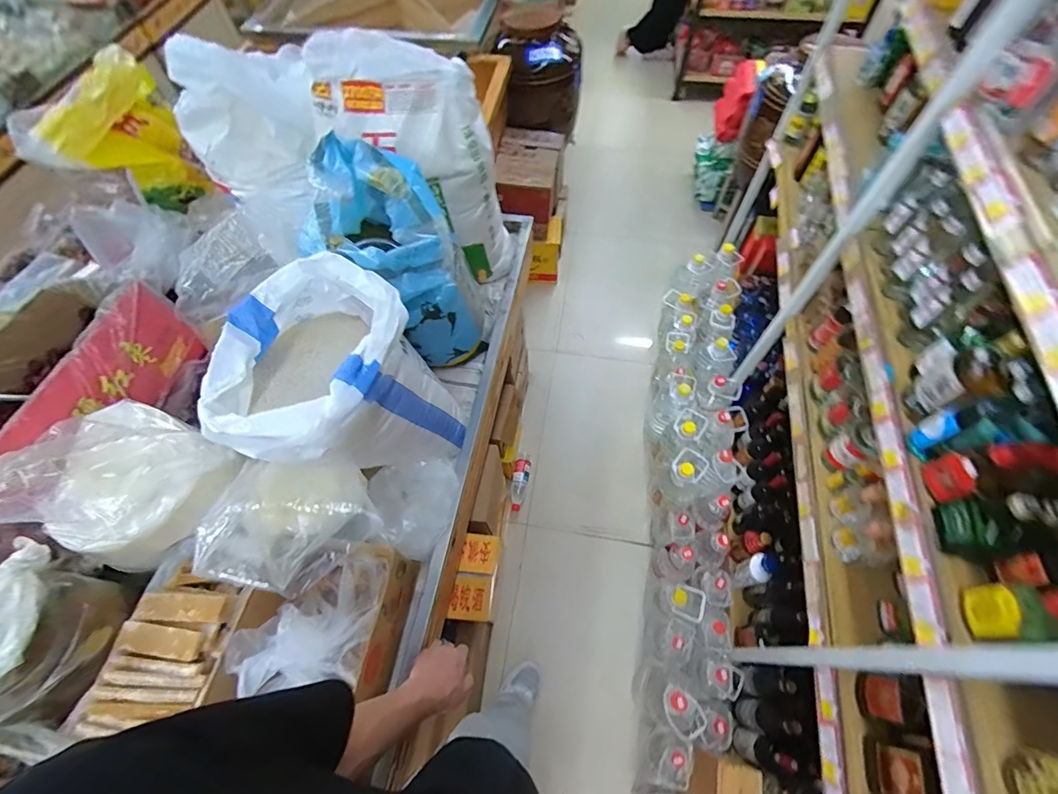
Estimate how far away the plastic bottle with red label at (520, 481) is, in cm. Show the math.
Endpoints: (524, 457), (514, 512)
Real span ~ 21.6 cm
Span in pixels = sqrt((524 - 514)**2 + (512 - 457)**2) = 56 px
Focal length ~ 450 px
Depth = focal length * real span / span in pixels = 450 * 21.6 / 56 = 173.6 cm
